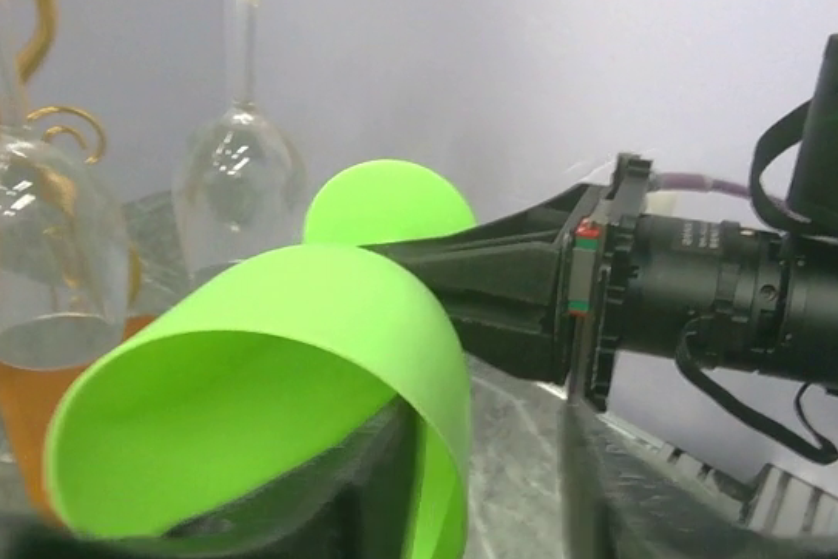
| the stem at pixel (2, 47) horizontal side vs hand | left |
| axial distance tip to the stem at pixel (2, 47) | 0.159 m |
